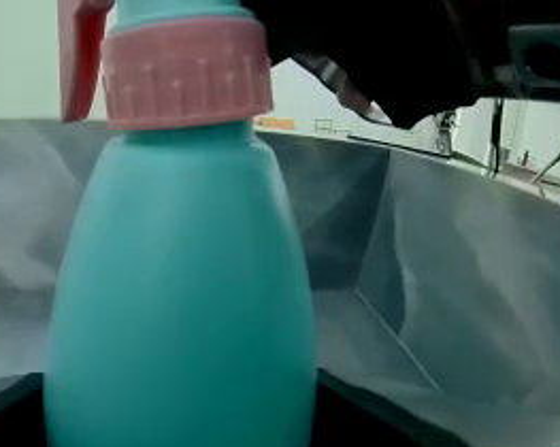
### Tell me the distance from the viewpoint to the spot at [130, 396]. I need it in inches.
About 2.5 in

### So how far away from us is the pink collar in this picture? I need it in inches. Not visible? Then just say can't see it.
About 2.3 in

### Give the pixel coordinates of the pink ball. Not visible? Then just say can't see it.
can't see it

